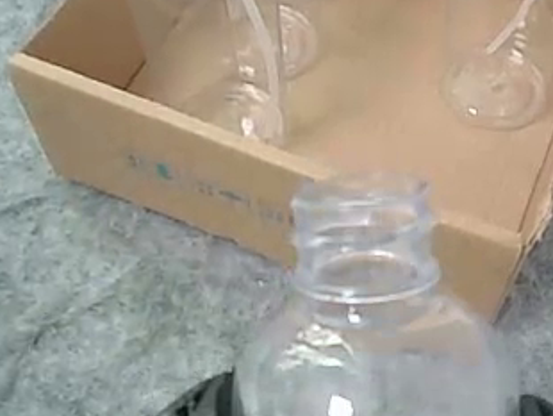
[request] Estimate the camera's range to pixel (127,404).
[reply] Roughly 237 millimetres
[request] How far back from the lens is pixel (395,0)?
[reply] Roughly 326 millimetres
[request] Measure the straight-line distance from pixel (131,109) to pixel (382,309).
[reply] Roughly 123 millimetres
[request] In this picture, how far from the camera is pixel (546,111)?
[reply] Roughly 291 millimetres
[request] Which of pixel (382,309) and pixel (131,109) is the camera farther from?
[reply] Pixel (131,109)
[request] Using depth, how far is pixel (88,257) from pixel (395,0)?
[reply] Roughly 157 millimetres
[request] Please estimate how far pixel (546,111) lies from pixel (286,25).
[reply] Roughly 104 millimetres
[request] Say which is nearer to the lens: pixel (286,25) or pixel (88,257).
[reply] Pixel (88,257)
